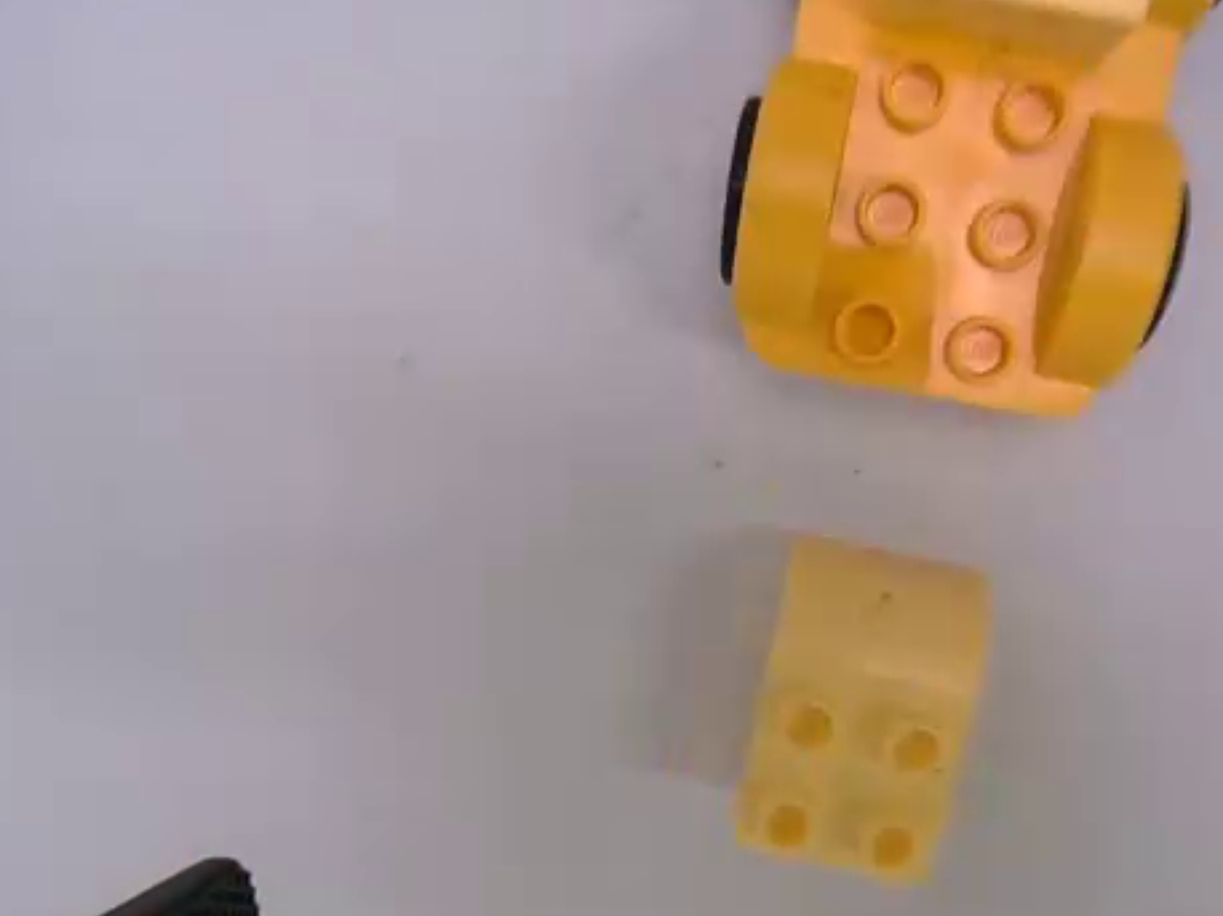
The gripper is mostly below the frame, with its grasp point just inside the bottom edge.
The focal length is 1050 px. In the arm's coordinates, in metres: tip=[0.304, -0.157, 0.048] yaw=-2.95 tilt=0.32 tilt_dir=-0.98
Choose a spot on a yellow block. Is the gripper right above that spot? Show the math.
Yellow block: pixel (869, 709)
Going straight down, the gripper lands at: (813, 709)
Offset right in the image: about 0.008 m
Offset up in the image: about -0.001 m
Image right, in the arm's axes = (cos(yaw), sin(yaw)) = (cos(-2.95), sin(-2.95)) = (-0.982, -0.190)
Image up, in the arm's axes = (-sin(yaw), cos(yaw)) = (0.190, -0.982)
Move = offset right * image right + offset up * image up = 0.008 * (-0.982, -0.190) + (-0.001) * (0.190, -0.982) = (-0.008, -0.001) m
New position = tip + move = (0.304, -0.157) + (-0.008, -0.001) = (0.296, -0.158) m
Distance to move = sqrt((-0.008)^2 + (-0.001)^2) = 0.008 m
Lined up (within 0.02 m)? 0.008 < 0.02, so yes
